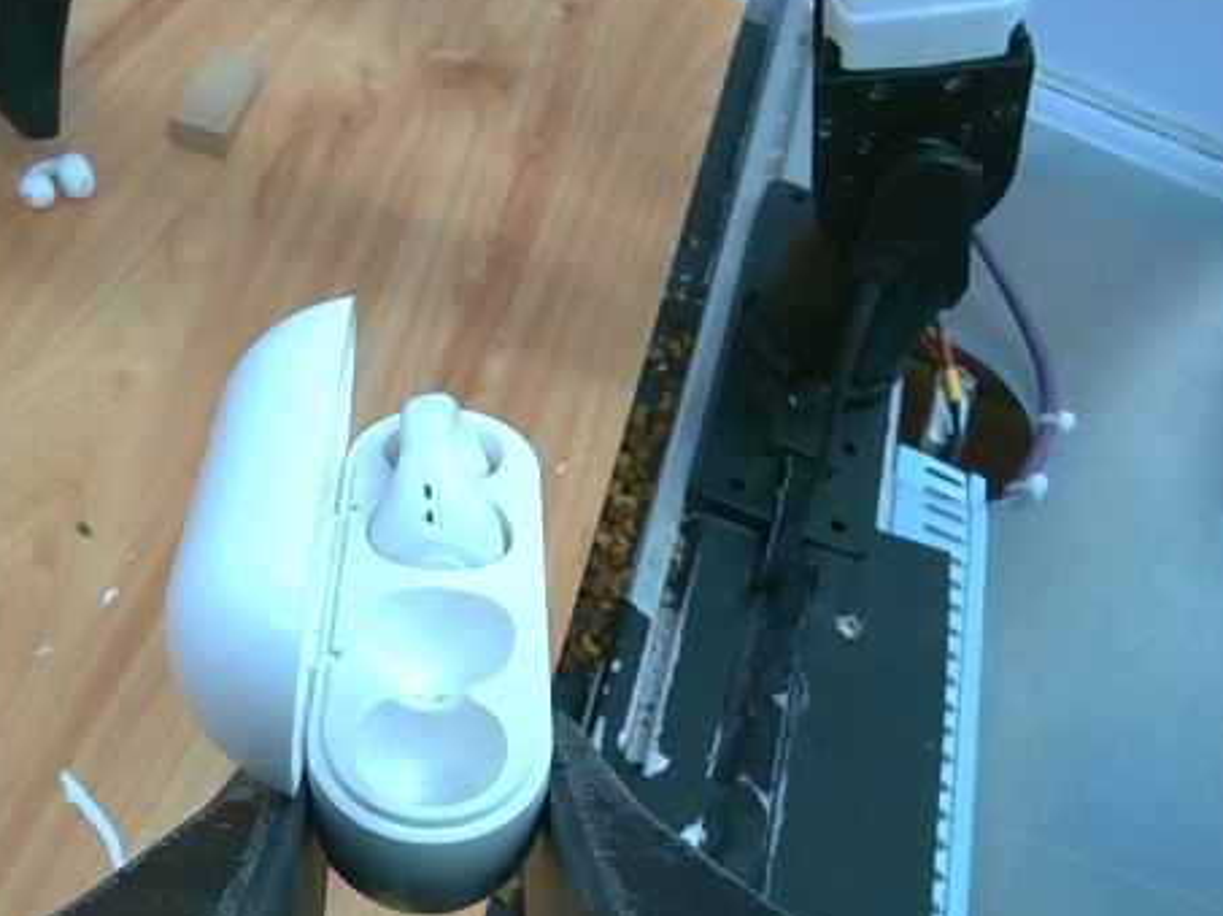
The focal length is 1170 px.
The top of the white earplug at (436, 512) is 0.216 m above the table.
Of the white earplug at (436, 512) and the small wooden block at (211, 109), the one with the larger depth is the small wooden block.
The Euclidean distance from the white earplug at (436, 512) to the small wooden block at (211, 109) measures 0.391 m.
